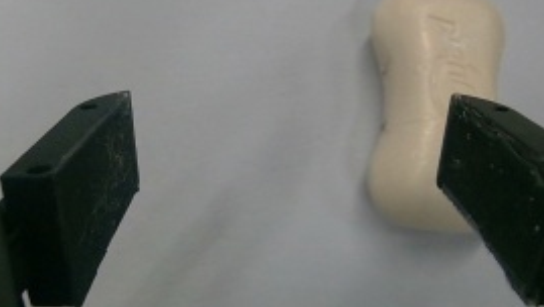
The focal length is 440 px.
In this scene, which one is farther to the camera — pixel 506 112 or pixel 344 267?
pixel 344 267

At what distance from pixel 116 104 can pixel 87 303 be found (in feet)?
0.318

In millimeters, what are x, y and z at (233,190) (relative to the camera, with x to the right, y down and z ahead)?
(-15, 14, 172)

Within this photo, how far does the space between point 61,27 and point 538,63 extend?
0.208 metres

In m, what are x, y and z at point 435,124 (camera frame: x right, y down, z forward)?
(0.056, -0.010, 0.152)

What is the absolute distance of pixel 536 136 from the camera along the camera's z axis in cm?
8.5

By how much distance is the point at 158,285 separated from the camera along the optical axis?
0.533ft

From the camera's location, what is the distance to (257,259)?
0.167 meters

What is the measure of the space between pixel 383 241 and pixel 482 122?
88 mm

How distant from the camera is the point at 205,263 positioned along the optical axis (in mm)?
165

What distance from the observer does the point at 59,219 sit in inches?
2.84

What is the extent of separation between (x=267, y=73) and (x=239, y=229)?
0.065 meters

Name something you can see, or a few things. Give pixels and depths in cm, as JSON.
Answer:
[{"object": "cream soap bar", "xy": [435, 106], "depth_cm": 15.3}]

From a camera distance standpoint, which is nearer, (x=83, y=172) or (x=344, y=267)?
(x=83, y=172)

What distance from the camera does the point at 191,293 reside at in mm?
163

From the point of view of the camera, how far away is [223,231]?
0.168 metres

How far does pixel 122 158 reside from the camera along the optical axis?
0.097 meters

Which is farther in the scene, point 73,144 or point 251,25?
point 251,25
